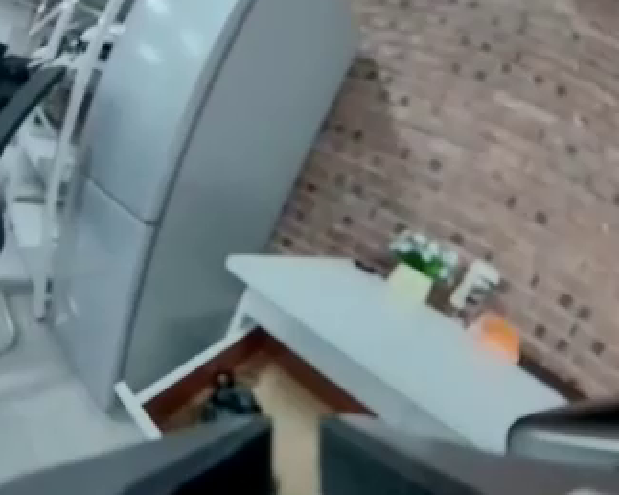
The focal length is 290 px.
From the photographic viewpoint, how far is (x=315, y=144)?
41.87 inches

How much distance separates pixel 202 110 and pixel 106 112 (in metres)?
0.371

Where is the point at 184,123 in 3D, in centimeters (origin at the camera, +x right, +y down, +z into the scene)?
(-25.7, -26.5, 55.8)

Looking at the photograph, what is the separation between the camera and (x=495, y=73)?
0.788m

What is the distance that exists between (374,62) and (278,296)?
3.222 feet

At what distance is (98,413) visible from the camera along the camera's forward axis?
27.47 inches

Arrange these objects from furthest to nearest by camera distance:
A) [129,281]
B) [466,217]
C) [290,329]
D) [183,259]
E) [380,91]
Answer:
[380,91]
[466,217]
[183,259]
[129,281]
[290,329]

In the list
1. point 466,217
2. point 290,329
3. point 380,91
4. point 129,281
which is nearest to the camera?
point 290,329

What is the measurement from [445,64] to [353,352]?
0.997m

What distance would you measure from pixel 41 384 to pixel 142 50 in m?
1.060

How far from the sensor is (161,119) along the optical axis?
563 mm

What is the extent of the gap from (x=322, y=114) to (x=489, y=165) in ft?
1.835

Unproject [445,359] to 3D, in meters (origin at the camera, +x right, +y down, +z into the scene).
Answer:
(0.243, 0.194, 0.464)

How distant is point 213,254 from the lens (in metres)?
0.831

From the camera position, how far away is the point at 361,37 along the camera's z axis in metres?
0.908

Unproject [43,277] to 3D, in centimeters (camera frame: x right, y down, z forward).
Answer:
(-102.0, 9.3, 85.6)

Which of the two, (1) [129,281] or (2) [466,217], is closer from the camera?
(1) [129,281]

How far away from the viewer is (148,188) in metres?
0.573

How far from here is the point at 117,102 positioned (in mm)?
657

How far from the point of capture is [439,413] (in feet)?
0.942

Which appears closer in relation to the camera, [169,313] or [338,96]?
[169,313]

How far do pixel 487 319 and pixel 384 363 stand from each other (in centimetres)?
56.2

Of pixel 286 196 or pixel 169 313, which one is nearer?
pixel 169 313
